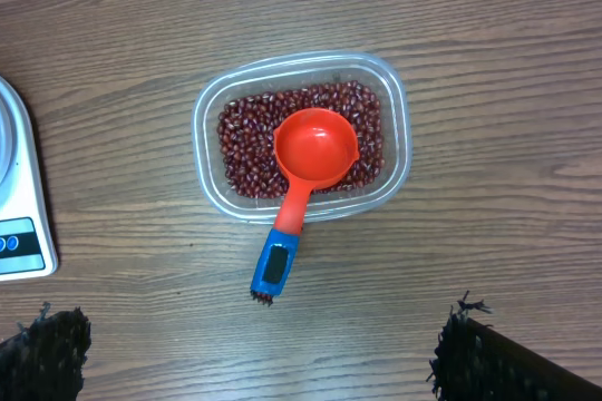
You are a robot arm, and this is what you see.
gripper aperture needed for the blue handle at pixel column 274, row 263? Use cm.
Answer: I'd estimate 2 centimetres.
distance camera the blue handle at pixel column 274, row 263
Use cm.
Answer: That's 26 centimetres.
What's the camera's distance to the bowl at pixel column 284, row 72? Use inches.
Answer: That's 11 inches.
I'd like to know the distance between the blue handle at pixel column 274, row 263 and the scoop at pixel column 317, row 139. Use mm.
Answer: I'd say 103 millimetres.
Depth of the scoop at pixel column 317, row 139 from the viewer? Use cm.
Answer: The camera is 29 centimetres from the scoop at pixel column 317, row 139.
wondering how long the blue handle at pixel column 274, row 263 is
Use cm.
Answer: Roughly 4 centimetres at its longest.
